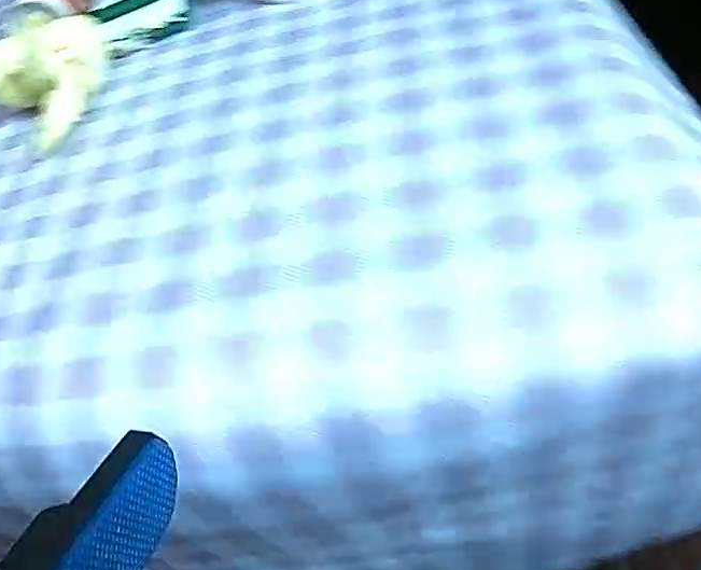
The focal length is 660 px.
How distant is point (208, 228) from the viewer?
9.53 inches

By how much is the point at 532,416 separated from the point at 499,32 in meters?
0.184

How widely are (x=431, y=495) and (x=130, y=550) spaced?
0.141 metres

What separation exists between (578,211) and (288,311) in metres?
0.097

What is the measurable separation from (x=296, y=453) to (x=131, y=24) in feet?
0.943

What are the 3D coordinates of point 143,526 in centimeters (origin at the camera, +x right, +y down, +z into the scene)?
(-3.6, 4.1, 10.4)

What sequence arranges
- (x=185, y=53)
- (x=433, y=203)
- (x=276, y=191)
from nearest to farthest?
(x=433, y=203) < (x=276, y=191) < (x=185, y=53)

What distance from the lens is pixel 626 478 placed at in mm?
230

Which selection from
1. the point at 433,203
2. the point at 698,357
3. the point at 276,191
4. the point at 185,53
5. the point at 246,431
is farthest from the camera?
the point at 185,53

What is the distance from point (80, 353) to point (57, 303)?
0.032 meters

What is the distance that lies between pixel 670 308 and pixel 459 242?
68mm

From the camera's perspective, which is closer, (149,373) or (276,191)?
(149,373)

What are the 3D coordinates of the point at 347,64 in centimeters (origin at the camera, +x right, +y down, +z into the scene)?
(-0.3, -10.2, 29.6)

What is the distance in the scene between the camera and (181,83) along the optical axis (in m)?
0.329

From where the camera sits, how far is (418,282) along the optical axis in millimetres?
198

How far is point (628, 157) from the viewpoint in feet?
0.686

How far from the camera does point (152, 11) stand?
1.177 feet

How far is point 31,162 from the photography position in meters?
0.320

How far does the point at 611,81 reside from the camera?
0.239m

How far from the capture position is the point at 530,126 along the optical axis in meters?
0.233

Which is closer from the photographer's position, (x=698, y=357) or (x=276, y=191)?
(x=698, y=357)

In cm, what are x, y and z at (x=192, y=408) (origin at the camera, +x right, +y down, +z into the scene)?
(-4.9, 3.8, 19.6)

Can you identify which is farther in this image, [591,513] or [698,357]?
[591,513]
